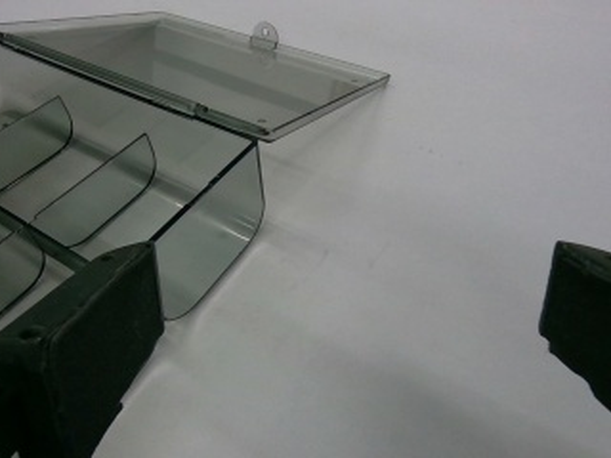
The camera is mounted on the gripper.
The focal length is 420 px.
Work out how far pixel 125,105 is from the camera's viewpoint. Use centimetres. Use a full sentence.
Pixel 125,105 sits 17.3 centimetres from the camera.
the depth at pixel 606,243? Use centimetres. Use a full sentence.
Looking through the camera, pixel 606,243 is about 16.1 centimetres away.
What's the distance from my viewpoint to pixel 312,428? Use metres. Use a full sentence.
The depth of pixel 312,428 is 0.124 metres.
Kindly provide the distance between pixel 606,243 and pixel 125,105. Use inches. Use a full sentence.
The actual distance between pixel 606,243 and pixel 125,105 is close to 8.0 inches.
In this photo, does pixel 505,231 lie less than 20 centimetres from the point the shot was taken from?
yes
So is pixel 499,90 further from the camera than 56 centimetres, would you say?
no
